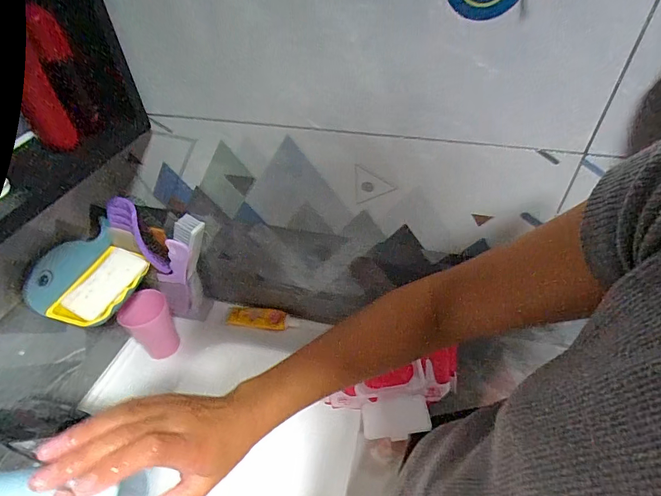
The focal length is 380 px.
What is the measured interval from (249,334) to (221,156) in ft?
1.018

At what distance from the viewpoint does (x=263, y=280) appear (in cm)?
62.0

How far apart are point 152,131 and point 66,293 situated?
0.767ft

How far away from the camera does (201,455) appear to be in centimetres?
27.4

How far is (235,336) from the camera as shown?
63.2cm

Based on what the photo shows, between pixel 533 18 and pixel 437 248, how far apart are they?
25.7 centimetres

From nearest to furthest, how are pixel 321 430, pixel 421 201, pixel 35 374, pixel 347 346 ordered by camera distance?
pixel 347 346, pixel 421 201, pixel 35 374, pixel 321 430

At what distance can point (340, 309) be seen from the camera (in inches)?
24.26

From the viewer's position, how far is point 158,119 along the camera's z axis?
0.453 meters

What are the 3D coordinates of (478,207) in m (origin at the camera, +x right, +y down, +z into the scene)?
(0.166, -0.045, 0.422)

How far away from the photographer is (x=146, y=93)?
1.420ft

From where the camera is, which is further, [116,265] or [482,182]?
[116,265]

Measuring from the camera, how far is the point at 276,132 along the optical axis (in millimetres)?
427

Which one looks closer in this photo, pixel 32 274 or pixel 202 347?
pixel 32 274

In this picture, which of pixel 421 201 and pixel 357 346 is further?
pixel 421 201

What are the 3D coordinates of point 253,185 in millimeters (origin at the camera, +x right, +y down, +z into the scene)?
(-99, -81, 487)

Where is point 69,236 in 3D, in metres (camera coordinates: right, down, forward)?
(-0.341, -0.015, 0.492)

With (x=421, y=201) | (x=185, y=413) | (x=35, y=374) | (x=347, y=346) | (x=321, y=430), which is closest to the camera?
(x=185, y=413)

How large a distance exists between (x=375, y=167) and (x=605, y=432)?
308 millimetres

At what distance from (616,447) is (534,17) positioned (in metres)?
0.293

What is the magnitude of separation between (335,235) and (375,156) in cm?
13.5

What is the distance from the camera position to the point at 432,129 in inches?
14.83

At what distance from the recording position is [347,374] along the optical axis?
0.365m
